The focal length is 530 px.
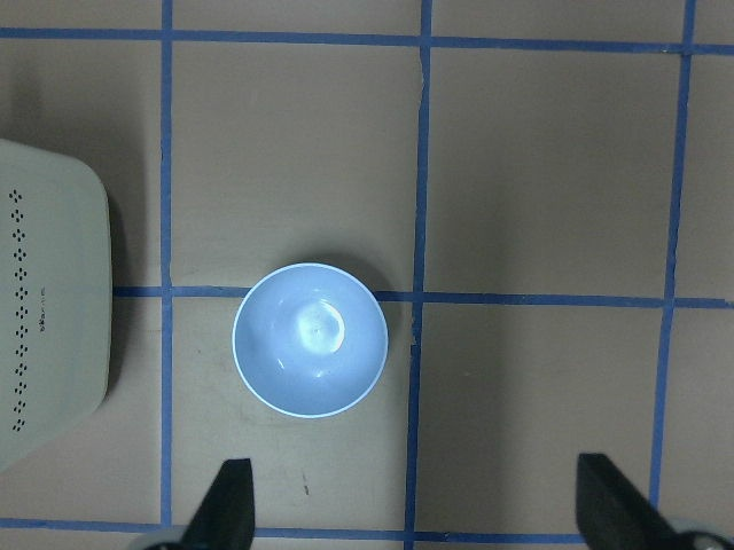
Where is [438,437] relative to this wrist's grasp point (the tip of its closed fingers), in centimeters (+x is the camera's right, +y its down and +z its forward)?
(5.4, 9.7, 35.3)

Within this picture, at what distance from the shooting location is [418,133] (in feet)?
1.618

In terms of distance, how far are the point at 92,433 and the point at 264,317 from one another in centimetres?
20.8

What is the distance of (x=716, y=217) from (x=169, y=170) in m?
0.515

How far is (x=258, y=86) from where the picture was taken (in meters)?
0.489

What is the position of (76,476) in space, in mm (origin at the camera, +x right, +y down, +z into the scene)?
(-285, 193, 514)

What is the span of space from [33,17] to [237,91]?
198 millimetres

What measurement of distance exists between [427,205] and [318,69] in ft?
0.526

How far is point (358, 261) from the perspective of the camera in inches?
19.81

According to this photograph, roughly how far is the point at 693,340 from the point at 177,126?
527 millimetres

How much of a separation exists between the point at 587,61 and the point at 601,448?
367 millimetres

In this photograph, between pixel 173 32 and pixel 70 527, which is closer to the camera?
pixel 173 32

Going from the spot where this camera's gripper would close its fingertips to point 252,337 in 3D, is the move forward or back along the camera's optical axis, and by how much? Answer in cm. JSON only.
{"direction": "forward", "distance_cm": 31.5}

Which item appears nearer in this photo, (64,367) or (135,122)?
(64,367)

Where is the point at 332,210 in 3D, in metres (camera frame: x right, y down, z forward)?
(-0.036, -0.063, 0.499)

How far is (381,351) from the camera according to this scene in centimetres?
46.2

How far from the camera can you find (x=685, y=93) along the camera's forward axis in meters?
0.492

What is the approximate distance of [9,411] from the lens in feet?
1.180

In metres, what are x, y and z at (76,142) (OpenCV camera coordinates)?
(-0.272, -0.125, 0.491)

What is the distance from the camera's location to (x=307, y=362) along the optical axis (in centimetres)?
50.2

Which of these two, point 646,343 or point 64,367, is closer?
point 64,367

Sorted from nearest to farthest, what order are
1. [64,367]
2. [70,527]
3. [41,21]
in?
[64,367] < [41,21] < [70,527]

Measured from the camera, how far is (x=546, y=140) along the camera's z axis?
0.494m

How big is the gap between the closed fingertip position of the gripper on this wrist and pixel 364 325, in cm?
32.3

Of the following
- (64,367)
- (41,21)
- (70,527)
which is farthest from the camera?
(70,527)

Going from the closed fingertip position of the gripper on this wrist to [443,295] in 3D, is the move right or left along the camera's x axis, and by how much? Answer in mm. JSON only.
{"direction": "right", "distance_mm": 57}

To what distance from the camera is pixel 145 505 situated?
0.517 metres
